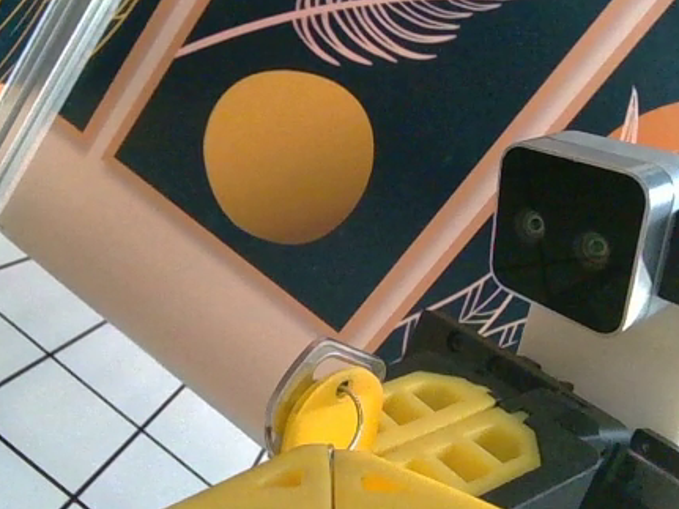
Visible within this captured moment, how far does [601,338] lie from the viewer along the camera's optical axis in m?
0.168

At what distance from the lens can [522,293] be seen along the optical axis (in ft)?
0.557

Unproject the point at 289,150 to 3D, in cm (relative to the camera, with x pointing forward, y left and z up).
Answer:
(63.4, 5.2, 10.6)

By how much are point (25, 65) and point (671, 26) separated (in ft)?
2.030

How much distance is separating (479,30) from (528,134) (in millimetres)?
107

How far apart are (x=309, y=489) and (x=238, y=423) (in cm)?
64.5

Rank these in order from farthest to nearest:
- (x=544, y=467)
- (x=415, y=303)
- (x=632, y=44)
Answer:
1. (x=415, y=303)
2. (x=632, y=44)
3. (x=544, y=467)

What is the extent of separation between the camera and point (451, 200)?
0.620 metres

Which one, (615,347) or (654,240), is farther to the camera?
(615,347)

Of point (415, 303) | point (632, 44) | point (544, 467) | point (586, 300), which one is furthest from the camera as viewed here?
point (415, 303)

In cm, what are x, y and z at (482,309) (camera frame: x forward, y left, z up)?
(63.9, -14.5, -5.6)

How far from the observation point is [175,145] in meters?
0.651

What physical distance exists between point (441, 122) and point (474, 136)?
3.4 centimetres

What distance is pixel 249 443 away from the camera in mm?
602

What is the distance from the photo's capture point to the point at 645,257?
0.141 m

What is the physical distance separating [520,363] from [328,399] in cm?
8.2

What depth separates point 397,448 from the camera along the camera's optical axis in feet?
0.431

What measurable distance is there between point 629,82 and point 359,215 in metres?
0.277

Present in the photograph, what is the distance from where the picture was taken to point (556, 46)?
574 mm

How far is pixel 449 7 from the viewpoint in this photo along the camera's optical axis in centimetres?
58.1

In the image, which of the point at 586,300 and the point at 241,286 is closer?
the point at 586,300

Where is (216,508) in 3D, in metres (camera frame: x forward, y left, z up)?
(0.072, 0.014, -0.030)

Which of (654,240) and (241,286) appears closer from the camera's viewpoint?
(654,240)
